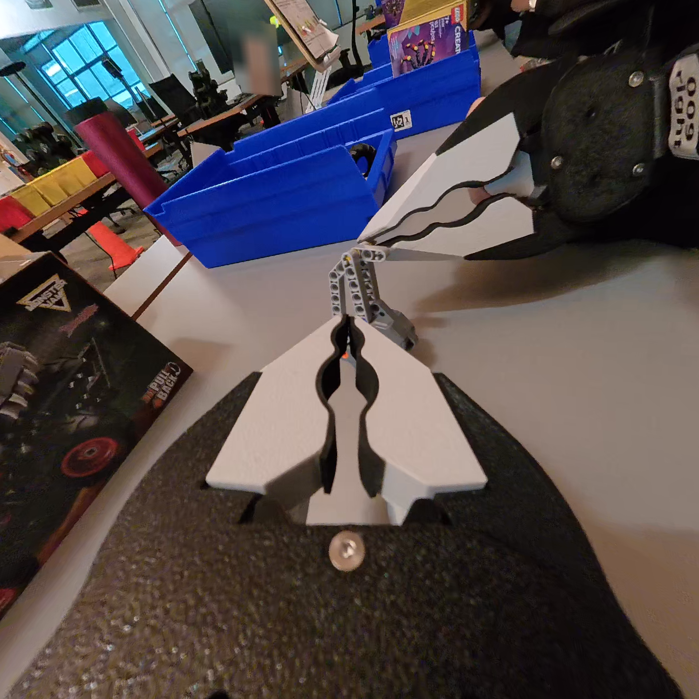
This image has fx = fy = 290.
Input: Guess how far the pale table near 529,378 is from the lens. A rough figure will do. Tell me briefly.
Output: Close to 7 in.
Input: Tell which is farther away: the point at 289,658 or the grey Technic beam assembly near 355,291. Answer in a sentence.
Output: The grey Technic beam assembly near 355,291 is further away.
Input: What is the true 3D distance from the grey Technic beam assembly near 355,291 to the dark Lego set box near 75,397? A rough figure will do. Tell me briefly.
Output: About 9 in.
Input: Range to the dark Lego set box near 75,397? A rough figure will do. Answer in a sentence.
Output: That's 8 in.
